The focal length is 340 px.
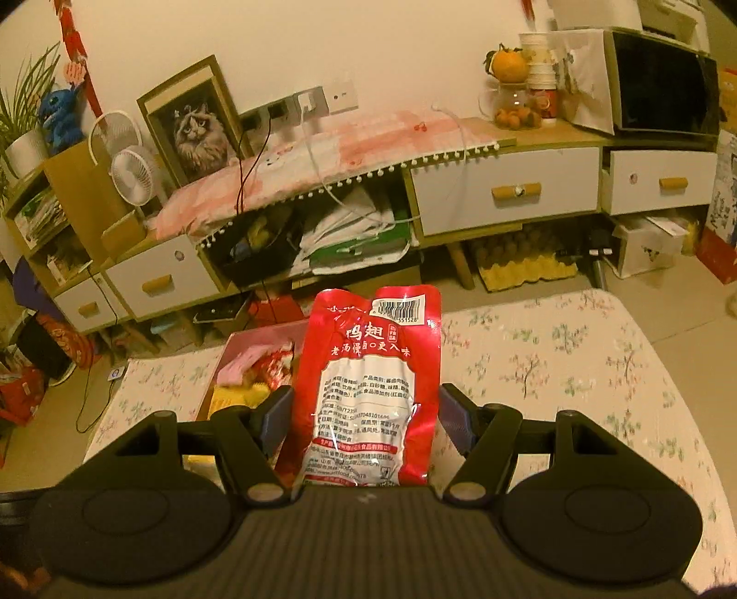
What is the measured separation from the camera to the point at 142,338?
3.475ft

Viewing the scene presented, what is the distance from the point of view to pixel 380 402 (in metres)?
0.12

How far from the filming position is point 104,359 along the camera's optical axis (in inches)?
46.18

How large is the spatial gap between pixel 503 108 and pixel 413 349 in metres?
0.89

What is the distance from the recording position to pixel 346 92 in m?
0.80

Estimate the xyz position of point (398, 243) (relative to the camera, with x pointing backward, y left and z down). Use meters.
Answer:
(-0.742, -0.071, -0.153)

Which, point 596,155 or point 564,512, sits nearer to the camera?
point 564,512

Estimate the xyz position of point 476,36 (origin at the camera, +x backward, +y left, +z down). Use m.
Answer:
(-0.674, -0.304, -0.756)

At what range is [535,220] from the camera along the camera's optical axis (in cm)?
73.1

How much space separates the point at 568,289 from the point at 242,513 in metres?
0.96

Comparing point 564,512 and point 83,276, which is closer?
point 564,512

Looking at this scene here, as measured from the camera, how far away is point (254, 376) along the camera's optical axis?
0.37m

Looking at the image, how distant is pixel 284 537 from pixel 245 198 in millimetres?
788

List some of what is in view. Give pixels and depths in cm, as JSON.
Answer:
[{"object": "red pouch", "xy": [369, 378], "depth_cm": 13.0}]

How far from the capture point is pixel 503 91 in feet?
2.33

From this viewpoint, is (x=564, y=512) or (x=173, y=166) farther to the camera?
(x=173, y=166)

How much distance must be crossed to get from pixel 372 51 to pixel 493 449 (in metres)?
0.98

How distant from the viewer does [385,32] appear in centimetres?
68.4
